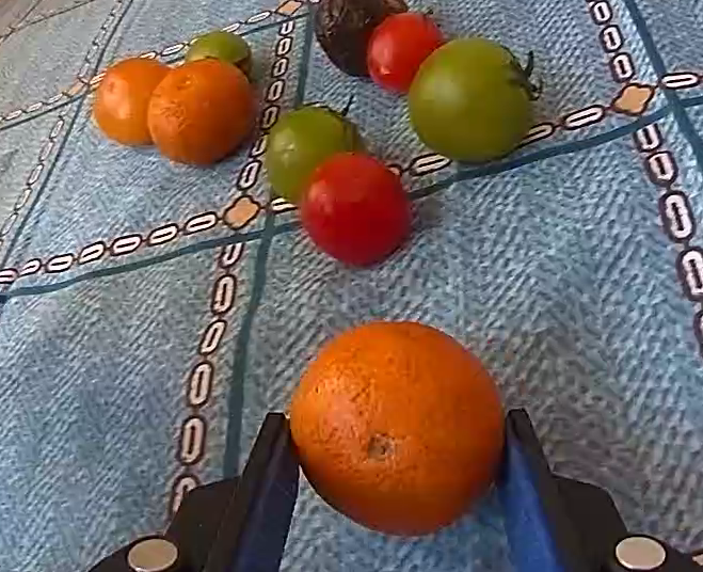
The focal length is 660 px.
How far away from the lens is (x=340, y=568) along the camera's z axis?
0.434 ft

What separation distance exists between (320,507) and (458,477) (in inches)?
1.92

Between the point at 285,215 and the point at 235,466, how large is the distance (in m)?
0.08

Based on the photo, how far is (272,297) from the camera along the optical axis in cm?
18.4

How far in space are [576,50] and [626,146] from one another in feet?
0.17

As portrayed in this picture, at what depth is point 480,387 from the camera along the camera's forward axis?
11.1 centimetres

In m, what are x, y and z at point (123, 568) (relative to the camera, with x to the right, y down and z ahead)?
(-0.029, 0.035, 0.074)

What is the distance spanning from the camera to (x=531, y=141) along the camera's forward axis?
7.19 inches

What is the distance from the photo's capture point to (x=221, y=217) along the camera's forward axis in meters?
0.21

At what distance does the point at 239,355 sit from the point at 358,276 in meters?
0.04

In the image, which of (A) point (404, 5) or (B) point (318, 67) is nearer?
(A) point (404, 5)

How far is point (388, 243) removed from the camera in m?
0.17

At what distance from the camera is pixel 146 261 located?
217 mm

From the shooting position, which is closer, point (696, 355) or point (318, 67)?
point (696, 355)

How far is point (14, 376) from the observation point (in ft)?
0.67

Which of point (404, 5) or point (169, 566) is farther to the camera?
point (404, 5)

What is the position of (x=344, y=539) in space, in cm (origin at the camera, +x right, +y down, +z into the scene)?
(-0.2, 5.5, 13.7)

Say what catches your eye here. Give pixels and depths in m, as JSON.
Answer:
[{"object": "rough-skinned orange fruit", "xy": [398, 426], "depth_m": 0.105}]
